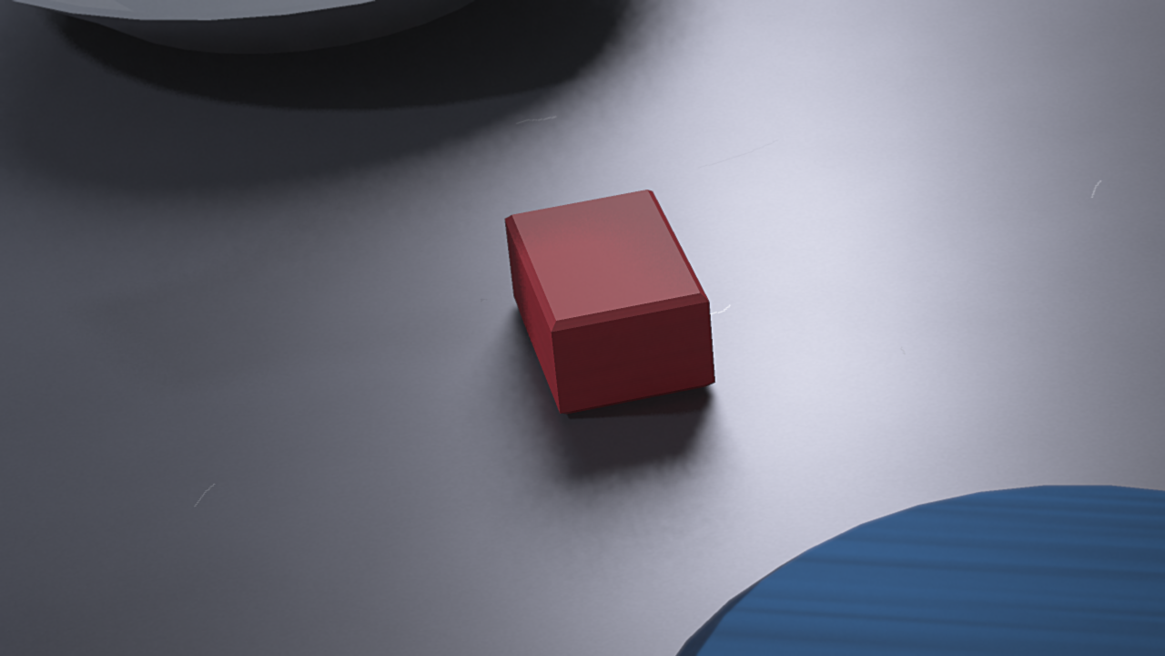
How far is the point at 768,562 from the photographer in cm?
42.7

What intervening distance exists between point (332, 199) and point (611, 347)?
0.310 feet

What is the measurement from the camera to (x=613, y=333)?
45.9cm

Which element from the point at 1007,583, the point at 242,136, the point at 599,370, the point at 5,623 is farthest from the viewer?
the point at 242,136

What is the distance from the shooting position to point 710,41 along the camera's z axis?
576 mm

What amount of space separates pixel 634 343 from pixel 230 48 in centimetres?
16.1

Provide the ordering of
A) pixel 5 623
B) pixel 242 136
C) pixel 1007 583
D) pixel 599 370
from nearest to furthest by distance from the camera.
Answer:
pixel 1007 583
pixel 5 623
pixel 599 370
pixel 242 136

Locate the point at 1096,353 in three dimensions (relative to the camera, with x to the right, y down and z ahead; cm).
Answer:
(8.5, 0.4, 46.8)

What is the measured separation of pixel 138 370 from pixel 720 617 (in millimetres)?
263

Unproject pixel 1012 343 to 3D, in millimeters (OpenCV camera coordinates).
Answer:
(72, 3, 472)

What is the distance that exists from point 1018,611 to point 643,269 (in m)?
0.234

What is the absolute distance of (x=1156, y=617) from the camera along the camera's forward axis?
0.770ft

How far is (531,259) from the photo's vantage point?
473mm

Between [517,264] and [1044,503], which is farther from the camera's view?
[517,264]

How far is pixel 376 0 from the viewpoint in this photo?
55.0 cm

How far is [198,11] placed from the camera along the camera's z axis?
1.968 feet

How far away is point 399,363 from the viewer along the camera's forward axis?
1.586 feet

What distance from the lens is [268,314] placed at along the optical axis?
501 mm

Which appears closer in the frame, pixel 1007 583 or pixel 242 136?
pixel 1007 583

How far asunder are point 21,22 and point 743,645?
410mm

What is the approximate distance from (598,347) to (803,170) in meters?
0.085

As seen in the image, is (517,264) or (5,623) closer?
(5,623)

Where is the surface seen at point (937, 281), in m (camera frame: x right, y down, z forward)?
(0.061, -0.008, 0.491)
